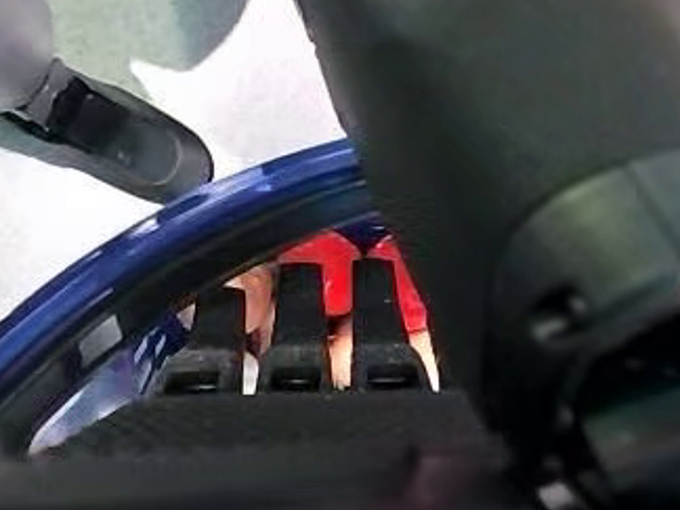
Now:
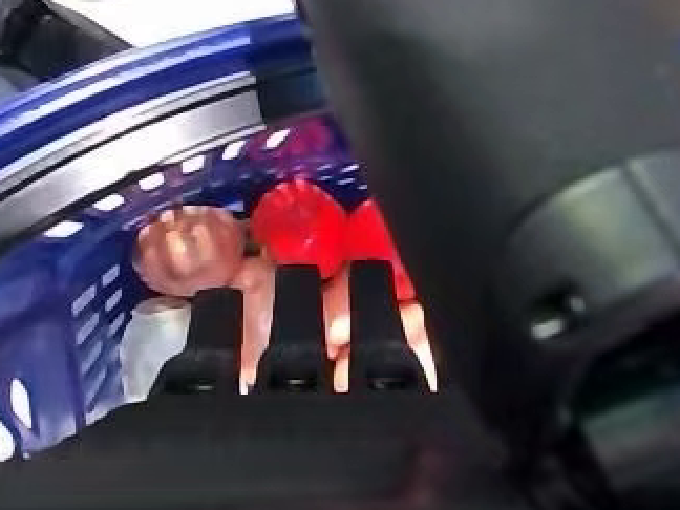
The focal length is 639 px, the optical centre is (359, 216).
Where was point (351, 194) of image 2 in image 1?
[365, 235]
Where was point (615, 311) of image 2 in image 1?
on the gripper
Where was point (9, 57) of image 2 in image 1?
[57, 134]
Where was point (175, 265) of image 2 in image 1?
hidden
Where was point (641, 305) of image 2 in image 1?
on the gripper
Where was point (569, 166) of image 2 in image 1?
on the gripper
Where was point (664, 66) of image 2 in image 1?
on the gripper
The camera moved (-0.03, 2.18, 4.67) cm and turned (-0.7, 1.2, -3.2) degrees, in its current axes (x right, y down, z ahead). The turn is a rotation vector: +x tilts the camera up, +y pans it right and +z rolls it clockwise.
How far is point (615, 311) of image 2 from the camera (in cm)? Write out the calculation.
Match in image 1: it moves with the camera, so can't triangulate
Estimated depth ≈ 5.1 cm
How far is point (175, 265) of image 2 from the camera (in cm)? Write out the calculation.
Match in image 1: hidden, so can't triangulate
Estimated depth ≈ 35.2 cm
